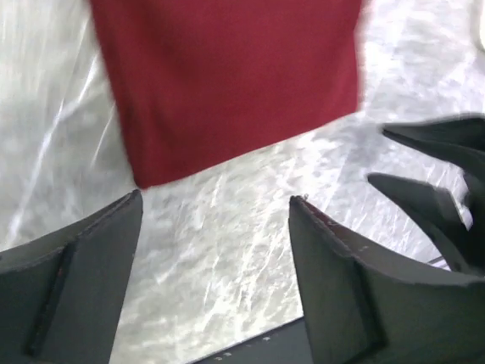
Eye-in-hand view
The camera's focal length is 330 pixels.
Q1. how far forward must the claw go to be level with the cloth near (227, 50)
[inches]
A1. 5.8 in.

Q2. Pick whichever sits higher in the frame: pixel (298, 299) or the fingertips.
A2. The fingertips.

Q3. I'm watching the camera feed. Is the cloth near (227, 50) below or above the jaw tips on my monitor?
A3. Above.

